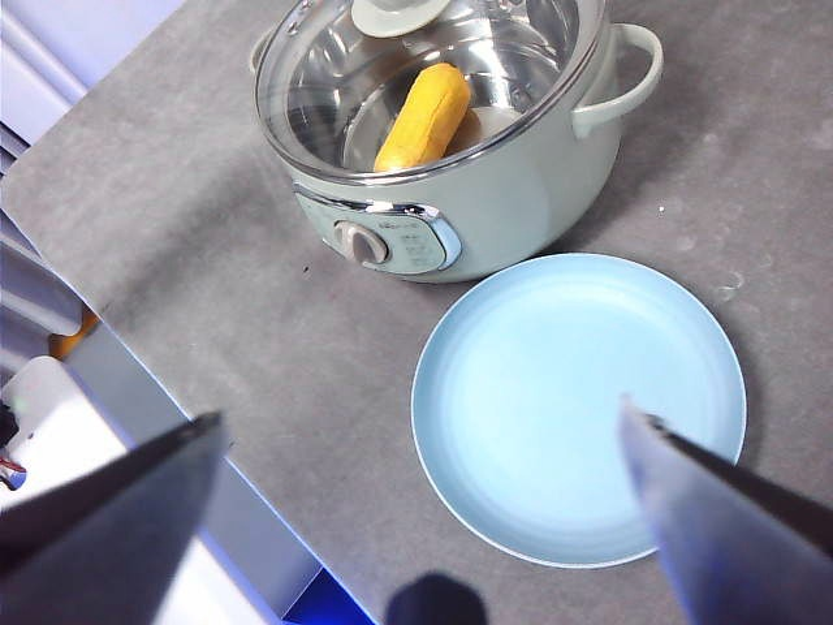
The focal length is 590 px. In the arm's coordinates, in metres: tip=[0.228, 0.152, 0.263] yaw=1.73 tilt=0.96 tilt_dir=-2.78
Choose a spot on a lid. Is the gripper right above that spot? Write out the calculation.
Lid: at (333, 83)
Where the gripper would land: (538, 580)
Error right in the image ~ -0.119 m
Error up in the image ~ 0.351 m
Image right, in the arm's axes = (cos(yaw), sin(yaw)) = (cos(1.73), sin(1.73)) = (-0.159, 0.987)
Image up, in the arm's axes = (-sin(yaw), cos(yaw)) = (-0.987, -0.159)
Move = error right * image right + error up * image up = -0.119 * (-0.159, 0.987) + 0.351 * (-0.987, -0.159) = (-0.328, -0.173) m
Goal = tip + move = (0.228, 0.152) + (-0.328, -0.173) = (-0.100, -0.021) m
Distance to move = sqrt((-0.328)**2 + (-0.173)**2) = 0.371 m
Lined up (within 0.02 m)? 0.371 >= 0.02, so no
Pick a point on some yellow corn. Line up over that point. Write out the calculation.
Yellow corn: at (437, 98)
Where the gripper would land: (538, 580)
Error right in the image ~ -0.034 m
Error up in the image ~ 0.309 m
Image right, in the arm's axes = (cos(yaw), sin(yaw)) = (cos(1.73), sin(1.73)) = (-0.159, 0.987)
Image up, in the arm's axes = (-sin(yaw), cos(yaw)) = (-0.987, -0.159)
Move = error right * image right + error up * image up = -0.034 * (-0.159, 0.987) + 0.309 * (-0.987, -0.159) = (-0.300, -0.083) m
Goal = tip + move = (0.228, 0.152) + (-0.300, -0.083) = (-0.072, 0.069) m
Distance to move = sqrt((-0.300)**2 + (-0.083)**2) = 0.311 m
Already lined up (within 0.02 m)? 0.311 >= 0.02, so no
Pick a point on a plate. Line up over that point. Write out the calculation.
Plate: at (527, 367)
Where the gripper would land: (538, 580)
Error right in the image ~ 0.006 m
Error up in the image ~ 0.130 m
Image right, in the arm's axes = (cos(yaw), sin(yaw)) = (cos(1.73), sin(1.73)) = (-0.159, 0.987)
Image up, in the arm's axes = (-sin(yaw), cos(yaw)) = (-0.987, -0.159)
Move = error right * image right + error up * image up = 0.006 * (-0.159, 0.987) + 0.130 * (-0.987, -0.159) = (-0.129, -0.015) m
Goal = tip + move = (0.228, 0.152) + (-0.129, -0.015) = (0.099, 0.137) m
Distance to move = sqrt((-0.129)**2 + (-0.015)**2) = 0.130 m
Already lined up (within 0.02 m)? 0.130 >= 0.02, so no
